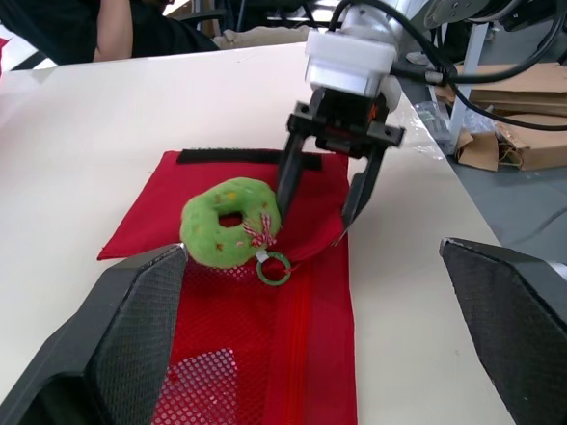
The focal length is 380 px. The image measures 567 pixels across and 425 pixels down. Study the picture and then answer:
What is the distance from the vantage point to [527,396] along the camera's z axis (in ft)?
0.221

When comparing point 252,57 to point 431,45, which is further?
point 252,57

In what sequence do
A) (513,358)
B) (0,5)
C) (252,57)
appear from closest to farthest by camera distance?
(513,358)
(252,57)
(0,5)

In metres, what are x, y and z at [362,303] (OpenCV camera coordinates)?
(0.056, 0.065, 0.269)

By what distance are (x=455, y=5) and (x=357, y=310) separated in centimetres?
23.6

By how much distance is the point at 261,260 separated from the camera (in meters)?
0.261

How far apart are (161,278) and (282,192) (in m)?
0.191

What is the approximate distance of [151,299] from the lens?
0.076 meters

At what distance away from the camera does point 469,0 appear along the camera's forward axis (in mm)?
286

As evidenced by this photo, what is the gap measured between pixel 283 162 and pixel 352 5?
11.5 cm

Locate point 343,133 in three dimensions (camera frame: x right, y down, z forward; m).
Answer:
(0.042, -0.055, 0.265)

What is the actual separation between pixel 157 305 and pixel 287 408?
0.170m

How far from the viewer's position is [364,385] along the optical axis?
22.9 cm

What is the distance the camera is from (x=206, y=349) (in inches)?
9.71

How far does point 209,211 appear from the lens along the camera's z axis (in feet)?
0.800

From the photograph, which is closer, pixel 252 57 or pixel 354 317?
pixel 354 317

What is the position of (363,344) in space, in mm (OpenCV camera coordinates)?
(52, 87, 247)

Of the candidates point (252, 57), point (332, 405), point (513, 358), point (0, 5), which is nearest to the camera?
point (513, 358)

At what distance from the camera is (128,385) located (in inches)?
2.53

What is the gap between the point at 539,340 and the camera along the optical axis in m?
0.064

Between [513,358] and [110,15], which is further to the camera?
[110,15]

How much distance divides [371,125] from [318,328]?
0.142 metres

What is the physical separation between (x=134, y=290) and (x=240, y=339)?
0.640ft
